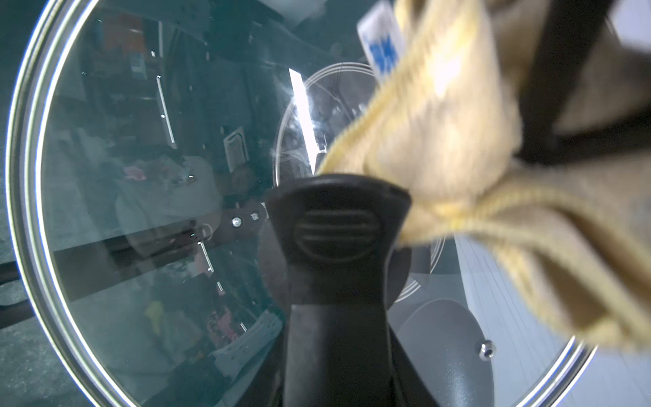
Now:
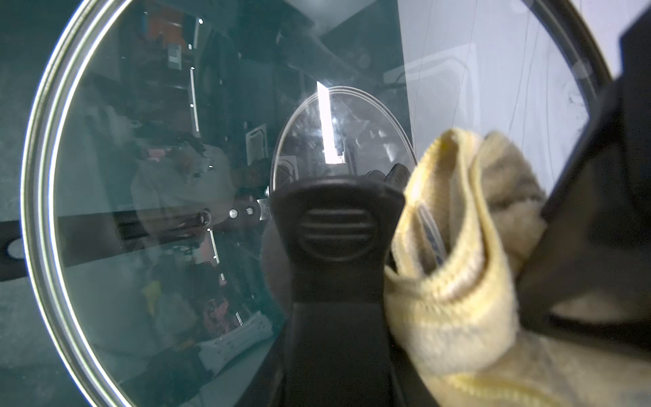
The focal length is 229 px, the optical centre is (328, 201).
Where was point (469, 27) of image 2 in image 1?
out of view
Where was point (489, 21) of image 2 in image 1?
out of view
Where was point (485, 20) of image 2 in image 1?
out of view
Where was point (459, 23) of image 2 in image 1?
out of view
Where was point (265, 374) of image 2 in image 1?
on the gripper
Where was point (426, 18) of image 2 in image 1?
out of view
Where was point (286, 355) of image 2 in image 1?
on the gripper
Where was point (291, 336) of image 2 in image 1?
on the gripper
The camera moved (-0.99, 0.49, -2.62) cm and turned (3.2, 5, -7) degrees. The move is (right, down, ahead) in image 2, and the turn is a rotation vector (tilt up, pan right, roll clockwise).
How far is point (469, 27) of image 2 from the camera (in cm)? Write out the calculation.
Same point in image 1: out of view, so can't triangulate
Depth ≈ 53.8 cm
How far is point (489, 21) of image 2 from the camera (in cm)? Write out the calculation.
Same point in image 1: out of view, so can't triangulate
Depth ≈ 50.8 cm
